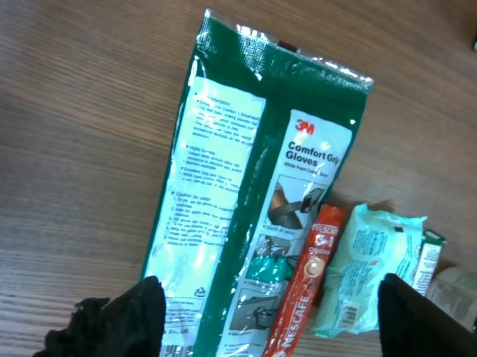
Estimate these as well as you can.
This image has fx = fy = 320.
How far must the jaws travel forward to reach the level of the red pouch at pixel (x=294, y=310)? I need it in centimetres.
11.9
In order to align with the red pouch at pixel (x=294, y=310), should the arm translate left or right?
right
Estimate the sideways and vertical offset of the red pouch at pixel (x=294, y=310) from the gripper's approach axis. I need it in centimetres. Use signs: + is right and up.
(1.7, -14.1)
